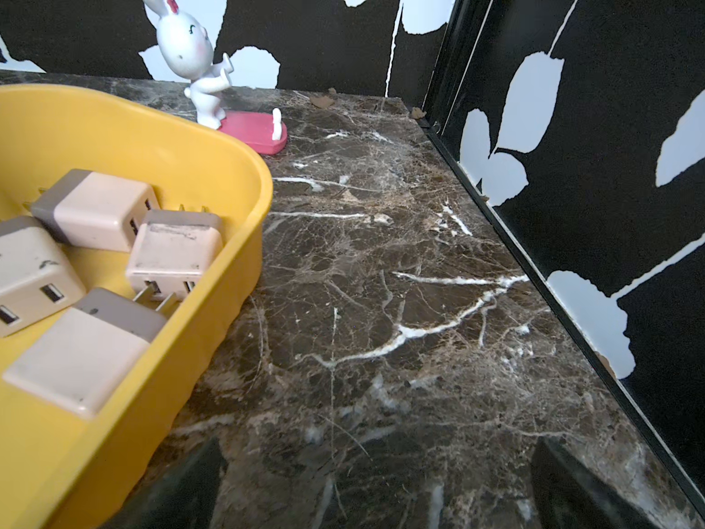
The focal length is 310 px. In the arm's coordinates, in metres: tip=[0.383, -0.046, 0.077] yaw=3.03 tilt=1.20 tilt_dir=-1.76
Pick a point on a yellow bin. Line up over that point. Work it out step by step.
Yellow bin: pixel (39, 471)
Where the gripper would land: (344, 493)
Error right in the picture: about -0.126 m
Error up in the picture: about 0.001 m
Picture right, in the arm's axes = (cos(yaw), sin(yaw)) = (cos(3.03), sin(3.03)) = (-0.994, 0.111)
Picture up, in the arm's axes = (-sin(yaw), cos(yaw)) = (-0.111, -0.994)
Move = error right * picture right + error up * picture up = -0.126 * (-0.994, 0.111) + 0.001 * (-0.111, -0.994) = (0.125, -0.015) m
Goal = tip + move = (0.383, -0.046) + (0.125, -0.015) = (0.508, -0.061) m
Length of the move = sqrt(0.125^2 + (-0.015)^2) = 0.126 m
Lined up before moving (within 0.02 m)? 0.126 >= 0.02, so no
